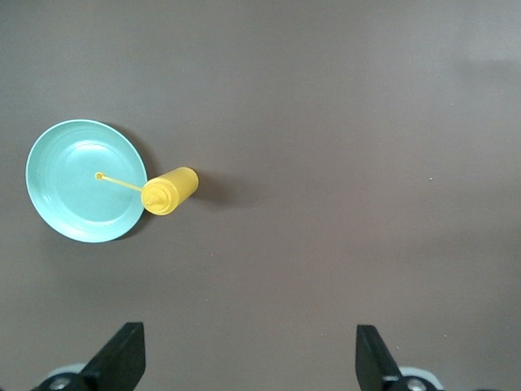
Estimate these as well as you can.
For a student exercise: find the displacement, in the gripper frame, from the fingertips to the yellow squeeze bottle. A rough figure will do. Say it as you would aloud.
Left: one hundred twenty-two millimetres, up: thirty-nine millimetres, forward: two hundred ninety-two millimetres
